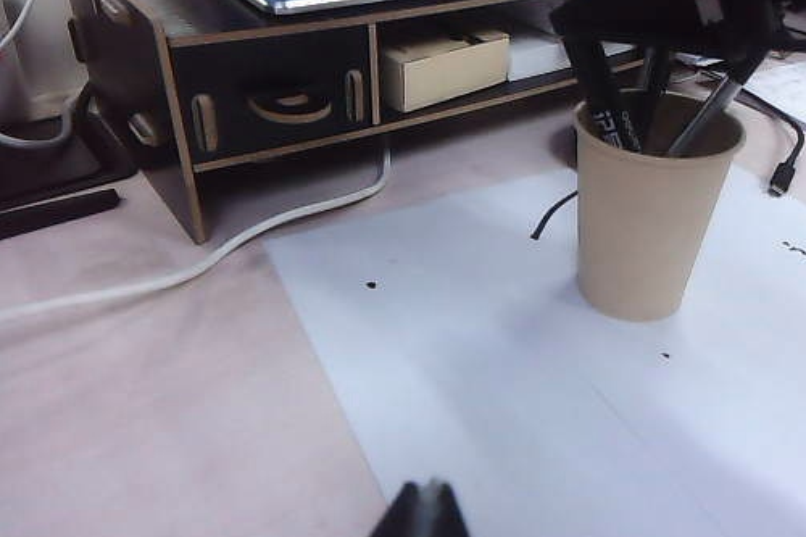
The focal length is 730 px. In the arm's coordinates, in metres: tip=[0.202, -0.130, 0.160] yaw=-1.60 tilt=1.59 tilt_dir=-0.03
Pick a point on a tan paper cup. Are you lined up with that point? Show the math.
Tan paper cup: pixel (643, 205)
Going straight down, the gripper lands: below the picture
Offset right in the picture ≈ 0.070 m
Offset up in the picture ≈ 0.211 m
Picture right, in the arm's axes = (cos(yaw), sin(yaw)) = (cos(-1.60), sin(-1.60)) = (-0.029, -1.000)
Picture up, in the arm's axes = (-sin(yaw), cos(yaw)) = (1.000, -0.029)
Move = offset right × picture right + offset up × picture up = 0.070 × (-0.029, -1.000) + 0.211 × (1.000, -0.029) = (0.209, -0.076) m
Target = tip + move = (0.202, -0.130) + (0.209, -0.076) = (0.411, -0.206) m
Distance to move = √(0.209² + (-0.076)²) = 0.222 m
Lined up (within 0.02 m)? 0.222 ≥ 0.02, so no
